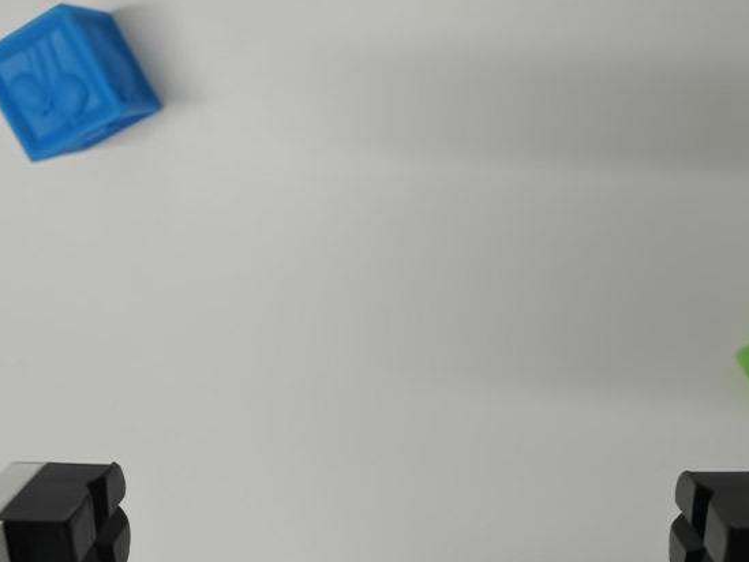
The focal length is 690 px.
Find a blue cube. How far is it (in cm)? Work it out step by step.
Pixel: (67, 81)
Opposite edges: (5, 116), (129, 46)
Size in the image = √((129 − 5)² + (116 − 46)²) = 142 px
True size ≈ 7.0 cm
Depth = focal length × true size ÷ size in the image = 690 × 7.0 ÷ 142 = 34.0 cm
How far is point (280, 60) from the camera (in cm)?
36.5
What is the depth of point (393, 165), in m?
0.378
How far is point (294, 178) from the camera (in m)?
0.382
